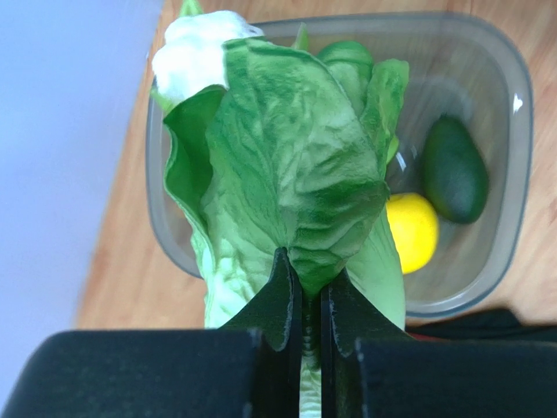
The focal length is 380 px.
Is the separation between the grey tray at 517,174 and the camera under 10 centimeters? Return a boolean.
False

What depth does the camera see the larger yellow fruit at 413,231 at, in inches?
12.5 inches.

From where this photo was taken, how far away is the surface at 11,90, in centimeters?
40.8 centimeters.

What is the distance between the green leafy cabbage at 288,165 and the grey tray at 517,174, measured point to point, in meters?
0.244 meters.

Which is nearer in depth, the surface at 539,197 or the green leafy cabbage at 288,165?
The green leafy cabbage at 288,165.

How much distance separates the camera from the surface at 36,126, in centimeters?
44.4 centimeters.

